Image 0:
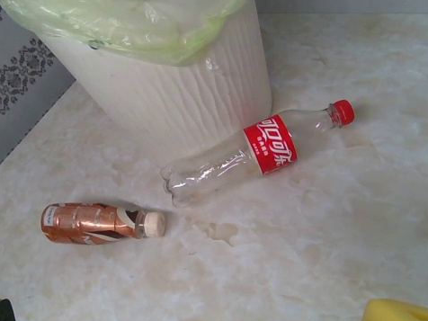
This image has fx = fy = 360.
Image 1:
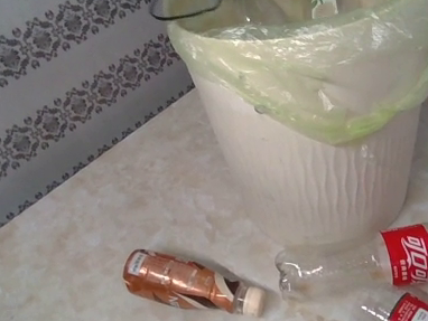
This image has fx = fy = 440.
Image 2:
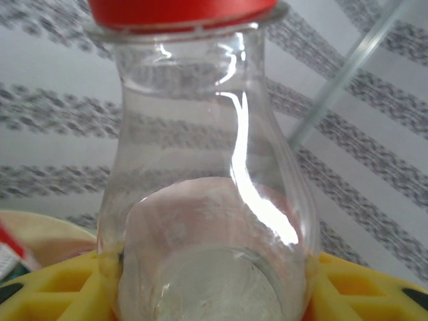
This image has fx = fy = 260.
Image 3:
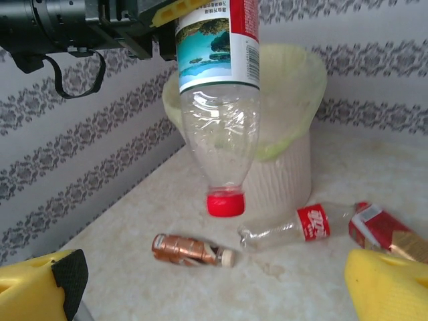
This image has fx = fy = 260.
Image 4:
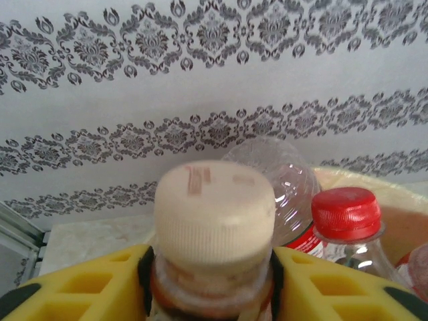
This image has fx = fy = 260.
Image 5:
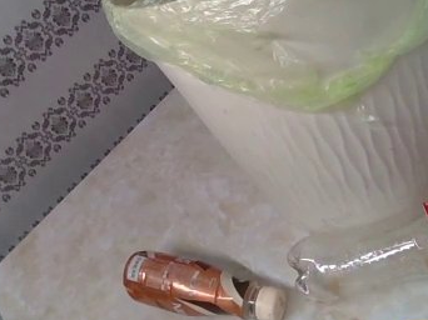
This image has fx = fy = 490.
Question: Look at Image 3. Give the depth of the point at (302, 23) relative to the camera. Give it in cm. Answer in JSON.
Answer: {"estimate_cm": 59.5}

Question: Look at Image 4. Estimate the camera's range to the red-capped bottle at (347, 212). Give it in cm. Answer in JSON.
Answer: {"estimate_cm": 11.8}

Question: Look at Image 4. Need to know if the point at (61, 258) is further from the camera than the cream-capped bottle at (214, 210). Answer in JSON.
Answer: {"estimate": true}

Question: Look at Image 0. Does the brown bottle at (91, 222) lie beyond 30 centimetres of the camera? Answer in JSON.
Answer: {"estimate": true}

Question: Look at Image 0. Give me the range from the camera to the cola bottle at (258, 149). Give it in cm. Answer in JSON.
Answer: {"estimate_cm": 42.1}

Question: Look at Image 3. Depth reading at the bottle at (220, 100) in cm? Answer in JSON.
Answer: {"estimate_cm": 19.9}

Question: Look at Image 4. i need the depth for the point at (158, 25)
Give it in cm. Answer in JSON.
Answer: {"estimate_cm": 24.3}

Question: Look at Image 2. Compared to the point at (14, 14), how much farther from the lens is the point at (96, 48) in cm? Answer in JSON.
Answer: {"estimate_cm": 6.9}

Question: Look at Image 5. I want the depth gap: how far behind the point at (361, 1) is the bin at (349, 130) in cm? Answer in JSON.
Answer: {"estimate_cm": 8.6}

